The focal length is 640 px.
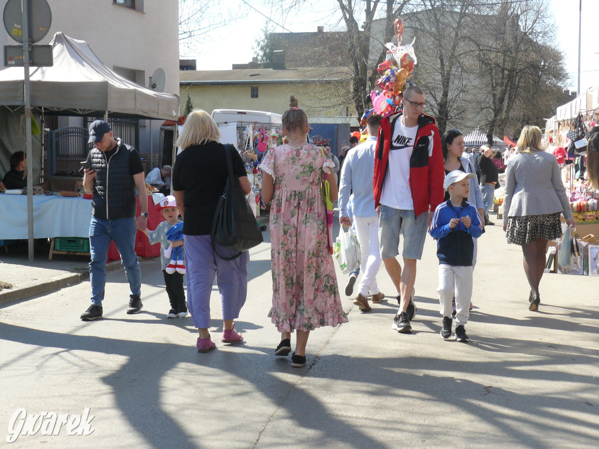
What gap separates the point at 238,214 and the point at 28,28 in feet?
16.8

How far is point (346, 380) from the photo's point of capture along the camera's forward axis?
443 cm

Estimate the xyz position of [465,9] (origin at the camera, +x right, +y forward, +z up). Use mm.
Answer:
(6538, 25375, 8498)

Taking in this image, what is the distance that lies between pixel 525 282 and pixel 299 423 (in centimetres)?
541

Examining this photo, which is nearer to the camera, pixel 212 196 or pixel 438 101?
pixel 212 196

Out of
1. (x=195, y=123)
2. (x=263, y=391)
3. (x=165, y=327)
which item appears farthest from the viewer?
(x=165, y=327)

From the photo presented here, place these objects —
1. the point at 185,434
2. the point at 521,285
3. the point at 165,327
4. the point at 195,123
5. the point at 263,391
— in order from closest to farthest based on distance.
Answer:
the point at 185,434
the point at 263,391
the point at 195,123
the point at 165,327
the point at 521,285

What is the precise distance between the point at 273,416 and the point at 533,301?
382 centimetres

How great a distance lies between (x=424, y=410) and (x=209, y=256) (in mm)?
2112

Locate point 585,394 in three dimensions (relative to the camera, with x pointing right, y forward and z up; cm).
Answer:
(185, 416, -110)

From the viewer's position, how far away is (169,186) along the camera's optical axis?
1496cm

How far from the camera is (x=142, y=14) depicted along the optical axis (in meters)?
18.0

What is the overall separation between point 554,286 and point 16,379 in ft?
20.7

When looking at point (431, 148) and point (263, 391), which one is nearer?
point (263, 391)

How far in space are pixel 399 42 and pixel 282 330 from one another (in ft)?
12.0

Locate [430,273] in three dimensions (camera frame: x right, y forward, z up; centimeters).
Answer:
(178, 876, -66)

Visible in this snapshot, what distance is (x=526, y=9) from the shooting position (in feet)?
108

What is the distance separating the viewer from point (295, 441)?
3.45 meters

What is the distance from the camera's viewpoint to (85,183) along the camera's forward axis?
636cm

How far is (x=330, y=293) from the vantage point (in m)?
4.79

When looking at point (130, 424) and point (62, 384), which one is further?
point (62, 384)

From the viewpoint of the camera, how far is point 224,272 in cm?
518

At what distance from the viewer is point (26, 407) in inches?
154
